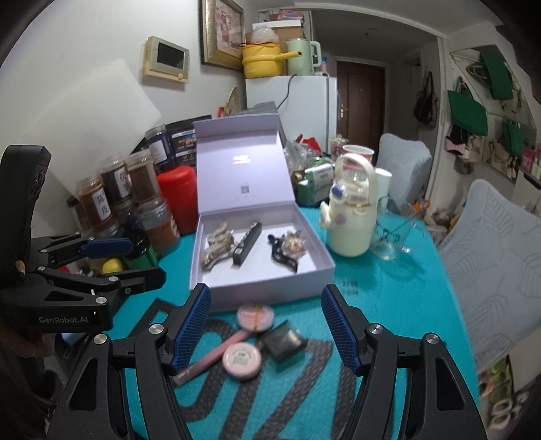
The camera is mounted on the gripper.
Width of the pink round compact seen at <254, 315> greater than 10 centimetres? -> No
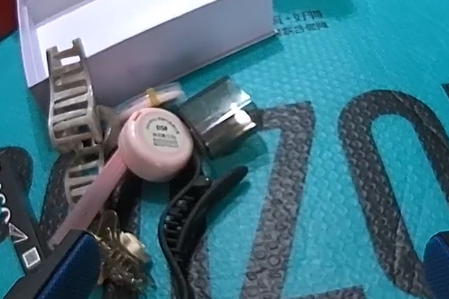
Width of the shiny dark case seen at <223, 115> greater than 2 centimetres? -> Yes
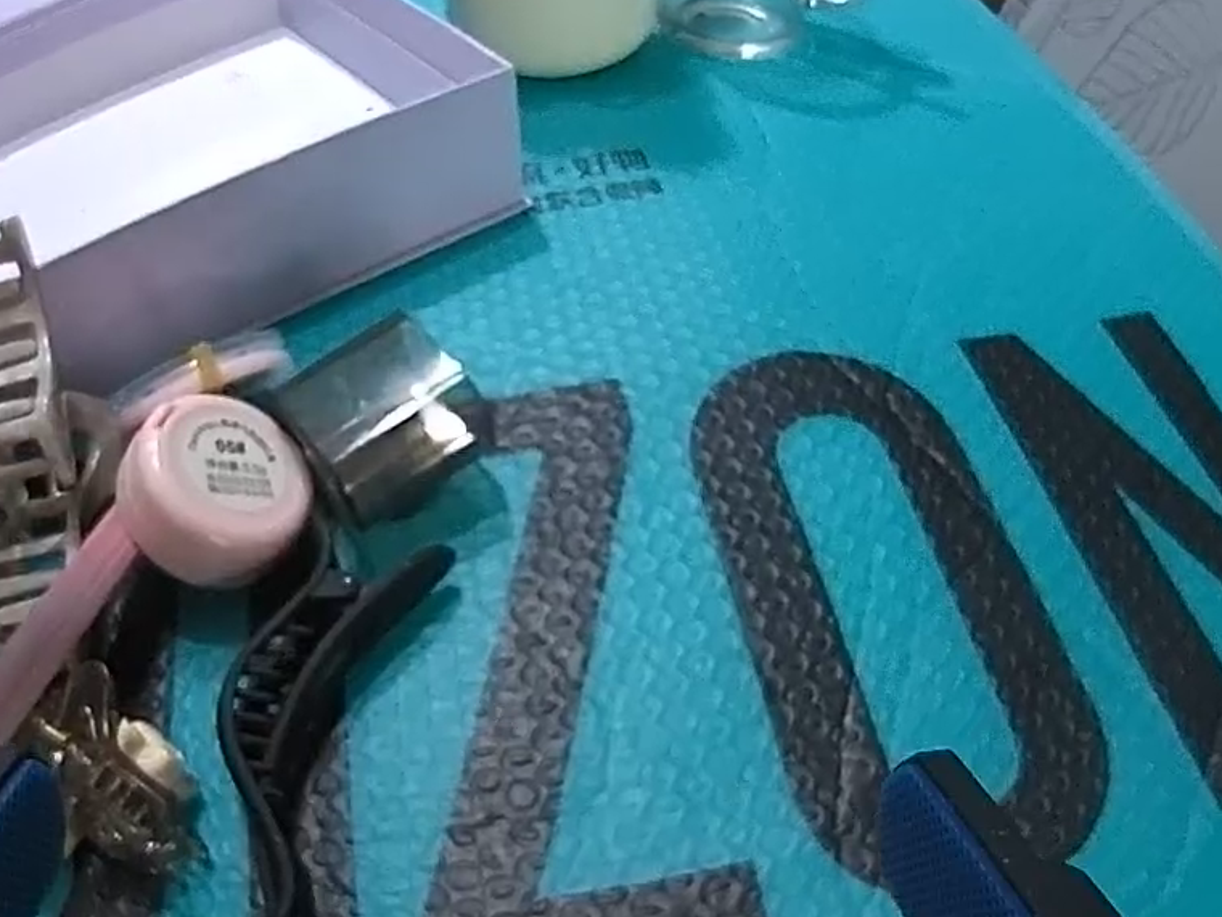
Width of the pink round case seen at <216, 493> greater than 7 centimetres? -> No
